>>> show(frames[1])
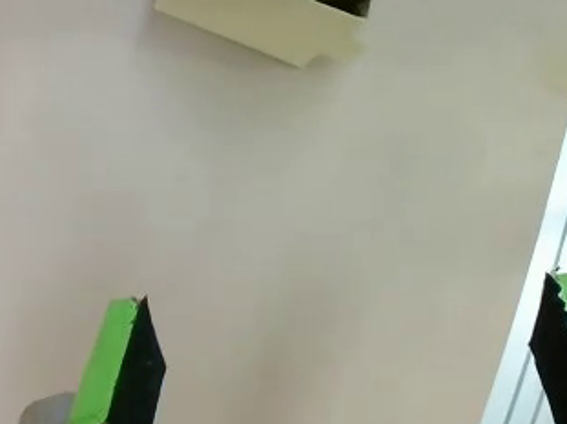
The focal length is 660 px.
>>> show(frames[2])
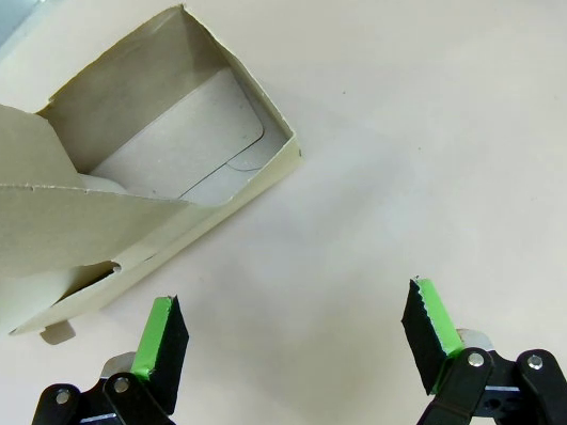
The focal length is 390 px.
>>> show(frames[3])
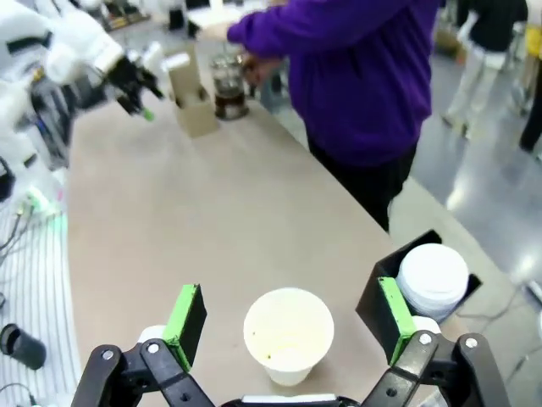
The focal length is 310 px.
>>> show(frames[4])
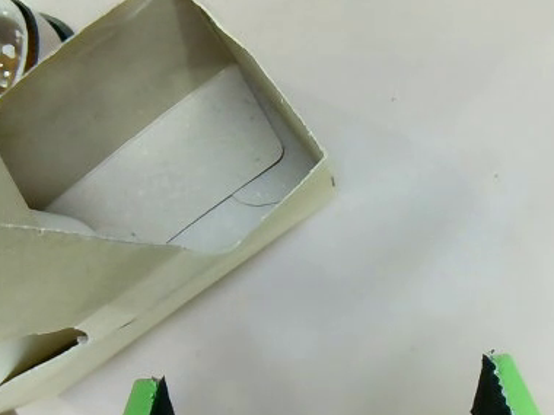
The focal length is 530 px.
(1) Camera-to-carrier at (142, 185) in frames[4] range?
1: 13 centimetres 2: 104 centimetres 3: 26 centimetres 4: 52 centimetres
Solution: 3
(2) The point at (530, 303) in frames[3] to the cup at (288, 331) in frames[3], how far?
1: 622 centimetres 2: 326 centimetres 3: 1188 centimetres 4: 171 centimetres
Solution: 4
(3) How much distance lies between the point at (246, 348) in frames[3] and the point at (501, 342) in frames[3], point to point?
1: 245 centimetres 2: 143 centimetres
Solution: 2
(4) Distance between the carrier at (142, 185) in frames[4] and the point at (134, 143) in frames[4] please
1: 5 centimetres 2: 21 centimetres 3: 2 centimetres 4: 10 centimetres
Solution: 3
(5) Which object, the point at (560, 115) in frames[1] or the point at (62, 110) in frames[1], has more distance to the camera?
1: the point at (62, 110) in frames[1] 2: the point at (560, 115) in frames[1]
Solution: 2
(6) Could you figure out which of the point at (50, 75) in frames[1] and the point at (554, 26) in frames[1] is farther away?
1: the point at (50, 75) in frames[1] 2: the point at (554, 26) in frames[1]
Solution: 2
